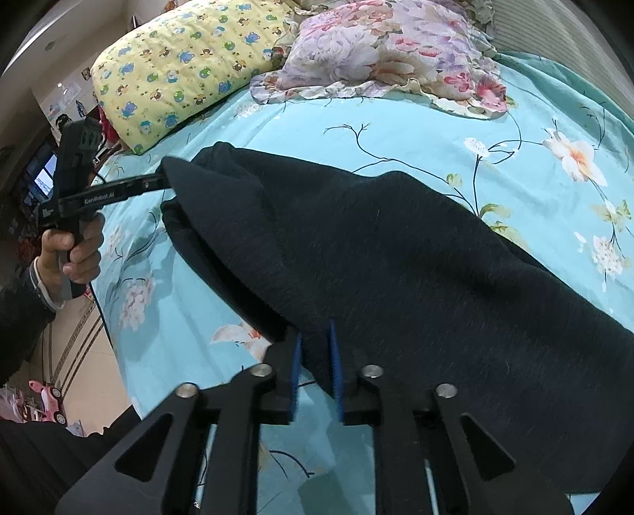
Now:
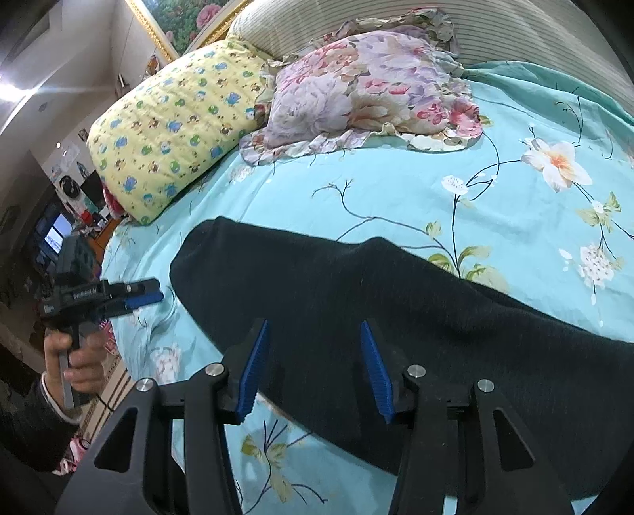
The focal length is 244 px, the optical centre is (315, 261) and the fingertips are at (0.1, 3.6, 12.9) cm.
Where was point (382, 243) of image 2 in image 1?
[404, 177]
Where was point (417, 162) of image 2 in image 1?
[439, 120]
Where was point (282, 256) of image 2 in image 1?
[286, 183]
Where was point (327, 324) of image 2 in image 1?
[333, 256]
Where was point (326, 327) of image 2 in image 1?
[332, 259]
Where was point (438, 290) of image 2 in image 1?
[463, 235]
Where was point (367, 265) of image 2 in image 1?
[384, 199]
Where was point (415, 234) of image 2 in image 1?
[435, 180]
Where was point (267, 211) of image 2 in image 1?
[273, 143]
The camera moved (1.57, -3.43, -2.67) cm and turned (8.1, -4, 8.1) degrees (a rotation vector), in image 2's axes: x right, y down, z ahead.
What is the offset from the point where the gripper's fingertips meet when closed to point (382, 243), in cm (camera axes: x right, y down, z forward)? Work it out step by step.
Match in image 1: (404, 177)
Lens distortion: too large to triangulate
Depth by eye ≈ 20.9 cm
Right of the camera ≈ 5.9 cm
Down from the camera ≈ -1.5 cm
Offset = (right, down, depth) - fingertips = (5.9, -1.5, 20.9) - (0.1, 3.6, 12.9) = (5.8, -5.1, 8.0) cm
Between the fingers? no
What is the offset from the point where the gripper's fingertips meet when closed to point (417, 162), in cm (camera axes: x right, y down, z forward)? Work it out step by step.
Match in image 1: (439, 120)
Lens distortion: too large to triangulate
Depth by eye ≈ 27.5 cm
Right of the camera ≈ 13.1 cm
Down from the camera ≈ -12.6 cm
Offset = (right, down, depth) - fingertips = (13.1, -12.6, 27.5) - (0.1, 3.6, 12.9) = (13.0, -16.2, 14.6) cm
Between the fingers? no
